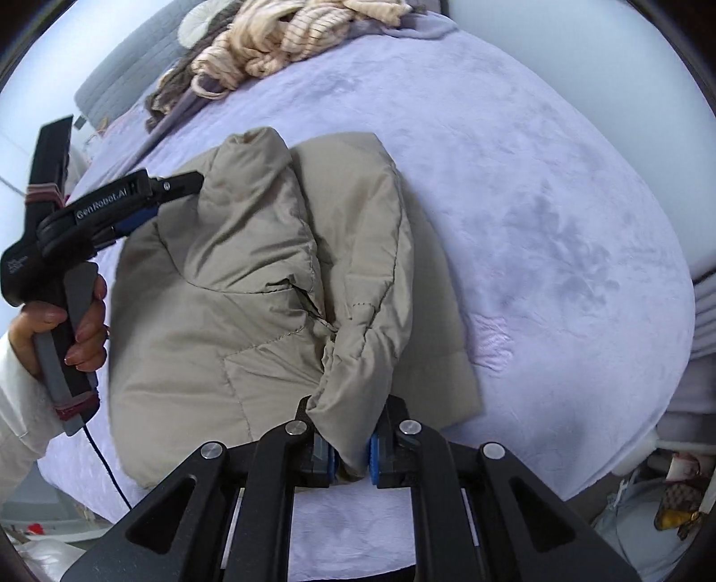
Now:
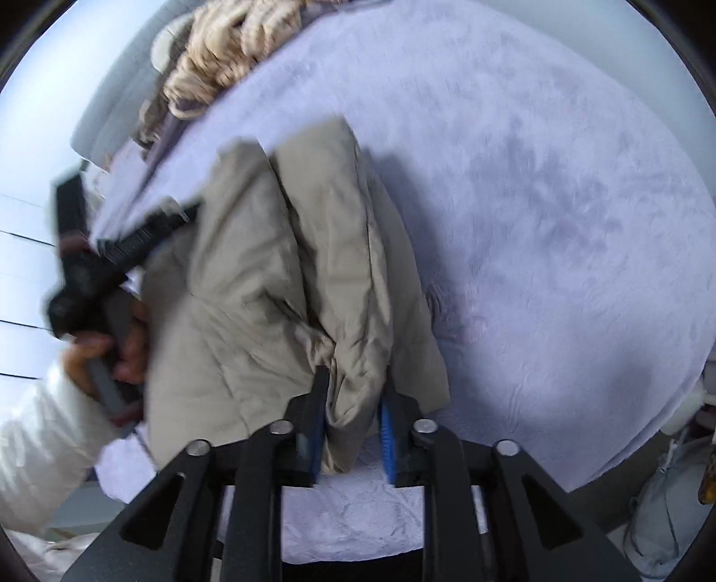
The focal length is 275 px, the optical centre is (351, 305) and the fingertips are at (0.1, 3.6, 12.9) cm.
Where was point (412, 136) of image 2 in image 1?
[456, 178]
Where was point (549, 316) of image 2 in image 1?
[561, 350]
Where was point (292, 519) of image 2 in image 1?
[301, 537]
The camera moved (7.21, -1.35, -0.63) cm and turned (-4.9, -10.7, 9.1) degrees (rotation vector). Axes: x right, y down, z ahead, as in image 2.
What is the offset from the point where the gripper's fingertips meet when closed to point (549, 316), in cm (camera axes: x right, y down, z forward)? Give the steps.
Same point in image 1: (561, 350)
Lens distortion: too large to triangulate
Depth: about 14.6 cm
Right of the camera: about 13.0 cm
Down from the camera: about 0.7 cm
Offset = (right, down, depth) - fingertips = (13.0, 0.7, 14.6) - (0.1, 3.6, 12.9) = (12.9, -2.9, 1.7) cm
Between the fingers? no
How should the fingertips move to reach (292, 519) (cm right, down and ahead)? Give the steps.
Same point in image 1: (301, 537)
Lens distortion: too large to triangulate
Depth: about 18.9 cm
Right of the camera: about -5.3 cm
Down from the camera: about 19.2 cm
Offset = (right, down, depth) - fingertips = (-5.3, 19.2, 18.9) - (0.1, 3.6, 12.9) = (-5.4, 15.6, 6.0) cm
Between the fingers? no
